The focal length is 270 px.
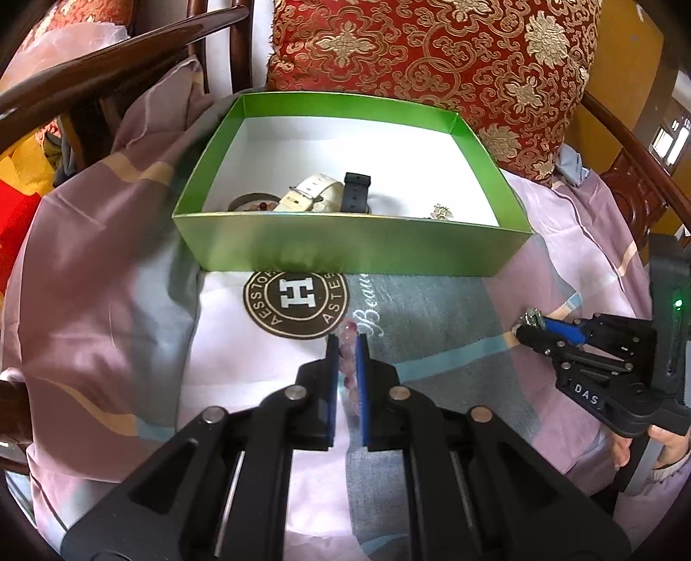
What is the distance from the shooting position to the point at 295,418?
0.070m

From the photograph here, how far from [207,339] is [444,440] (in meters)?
0.177

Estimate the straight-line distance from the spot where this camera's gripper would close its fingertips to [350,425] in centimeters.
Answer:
6.8

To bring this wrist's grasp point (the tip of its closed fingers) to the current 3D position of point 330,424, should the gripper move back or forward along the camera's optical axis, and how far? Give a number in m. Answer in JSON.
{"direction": "back", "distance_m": 0.063}

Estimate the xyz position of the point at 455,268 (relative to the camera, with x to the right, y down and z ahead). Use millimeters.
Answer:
(98, -6, 223)

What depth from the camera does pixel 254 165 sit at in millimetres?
281

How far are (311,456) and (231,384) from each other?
0.073 metres

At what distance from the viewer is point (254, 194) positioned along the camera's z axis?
249 mm

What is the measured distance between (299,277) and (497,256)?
173 mm

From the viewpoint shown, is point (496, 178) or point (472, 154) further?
point (472, 154)

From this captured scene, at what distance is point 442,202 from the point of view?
280 mm

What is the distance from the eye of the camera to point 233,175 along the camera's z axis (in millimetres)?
256

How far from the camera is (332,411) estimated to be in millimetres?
73

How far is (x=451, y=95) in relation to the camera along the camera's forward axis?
0.249 m

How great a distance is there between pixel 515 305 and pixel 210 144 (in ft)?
1.057

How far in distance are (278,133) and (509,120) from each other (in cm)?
30.6

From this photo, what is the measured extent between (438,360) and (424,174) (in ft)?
0.731

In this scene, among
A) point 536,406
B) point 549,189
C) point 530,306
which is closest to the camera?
point 536,406

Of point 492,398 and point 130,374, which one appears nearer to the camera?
point 130,374

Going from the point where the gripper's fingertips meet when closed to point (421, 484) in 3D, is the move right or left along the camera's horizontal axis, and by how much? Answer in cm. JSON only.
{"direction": "right", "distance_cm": 1.6}

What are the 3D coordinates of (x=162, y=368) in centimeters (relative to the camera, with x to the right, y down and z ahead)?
(-13.2, 6.8, 15.0)

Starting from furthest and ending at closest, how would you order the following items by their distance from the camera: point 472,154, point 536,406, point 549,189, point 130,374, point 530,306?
1. point 549,189
2. point 472,154
3. point 530,306
4. point 536,406
5. point 130,374

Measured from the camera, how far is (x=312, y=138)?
31.4 cm

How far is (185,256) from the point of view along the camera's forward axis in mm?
188

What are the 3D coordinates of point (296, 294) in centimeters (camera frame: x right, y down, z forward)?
(-3.9, 1.6, 20.8)

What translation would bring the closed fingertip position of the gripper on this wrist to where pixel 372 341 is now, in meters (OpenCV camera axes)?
(0.020, 0.016, 0.065)

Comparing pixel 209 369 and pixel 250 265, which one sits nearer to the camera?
pixel 209 369
